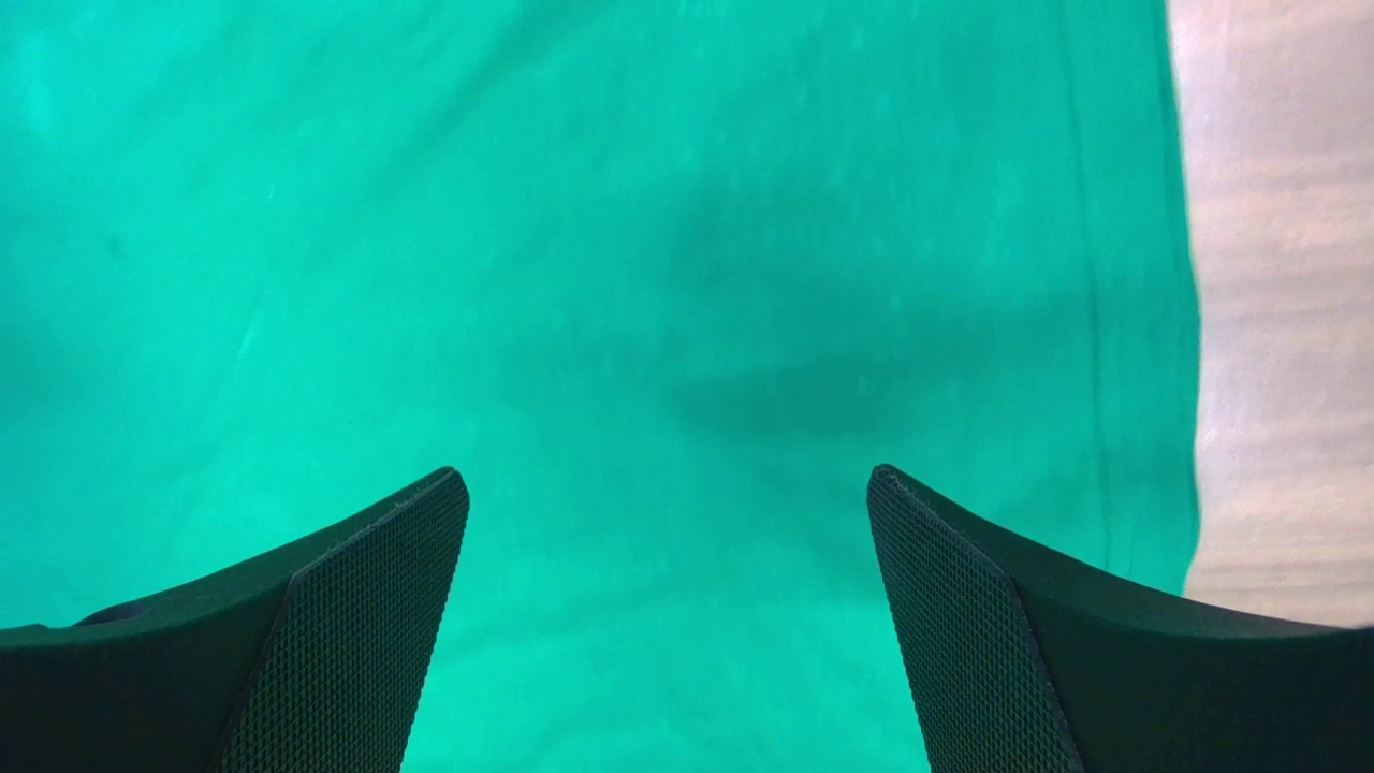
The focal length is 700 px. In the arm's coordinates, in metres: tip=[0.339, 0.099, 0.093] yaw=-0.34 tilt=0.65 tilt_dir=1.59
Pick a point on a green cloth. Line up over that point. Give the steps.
Green cloth: at (660, 259)
Going straight down, the gripper lands at: (740, 390)
Error right in the image ≈ -0.026 m
Error up in the image ≈ 0.042 m
Image right, in the arm's axes = (cos(yaw), sin(yaw)) = (cos(-0.34), sin(-0.34)) = (0.943, -0.333)
Image up, in the arm's axes = (-sin(yaw), cos(yaw)) = (0.333, 0.943)
Move = error right × image right + error up × image up = -0.026 × (0.943, -0.333) + 0.042 × (0.333, 0.943) = (-0.011, 0.048) m
New position = tip + move = (0.339, 0.099) + (-0.011, 0.048) = (0.328, 0.147) m
Length of the move = √((-0.011)² + 0.048²) = 0.049 m
Lined up before moving (within 0.02 m)? 0.049 ≥ 0.02, so no
